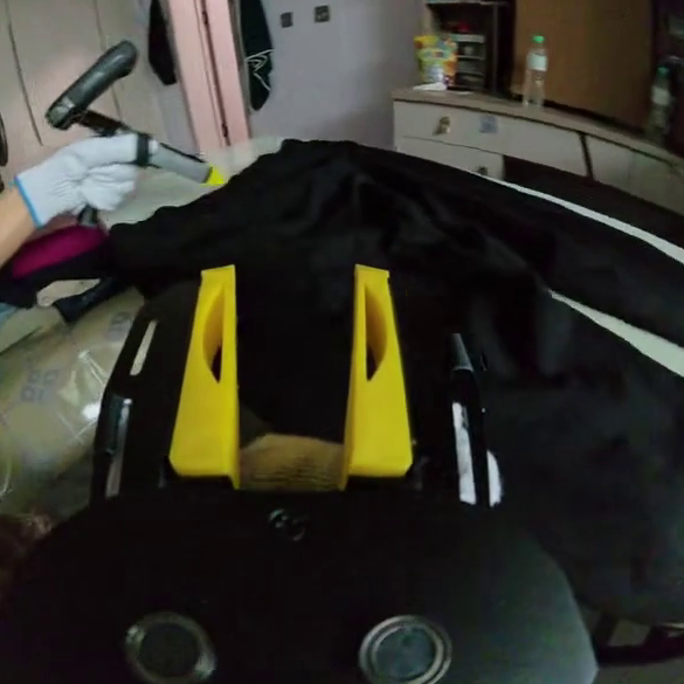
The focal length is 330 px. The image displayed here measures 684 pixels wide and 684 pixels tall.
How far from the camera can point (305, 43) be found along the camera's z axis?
1.592 metres

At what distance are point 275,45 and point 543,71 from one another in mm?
1914

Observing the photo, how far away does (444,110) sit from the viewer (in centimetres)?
104.8

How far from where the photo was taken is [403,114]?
1141 mm

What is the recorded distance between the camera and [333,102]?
182.7 centimetres

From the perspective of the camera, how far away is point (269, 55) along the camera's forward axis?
1753 mm

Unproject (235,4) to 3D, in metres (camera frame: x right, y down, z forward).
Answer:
(-0.702, -2.423, 1.429)

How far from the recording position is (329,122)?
6.388 feet

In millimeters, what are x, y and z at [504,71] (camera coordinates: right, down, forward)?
(814, -1166, 1069)

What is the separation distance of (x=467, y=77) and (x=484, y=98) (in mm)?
359

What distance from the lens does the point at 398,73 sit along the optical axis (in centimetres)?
149.7

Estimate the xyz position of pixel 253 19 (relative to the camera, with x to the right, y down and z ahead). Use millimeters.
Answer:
(-576, -2309, 1529)

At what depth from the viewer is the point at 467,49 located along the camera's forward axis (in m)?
1.110

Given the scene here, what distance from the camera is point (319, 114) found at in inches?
76.37

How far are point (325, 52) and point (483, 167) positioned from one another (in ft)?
4.723
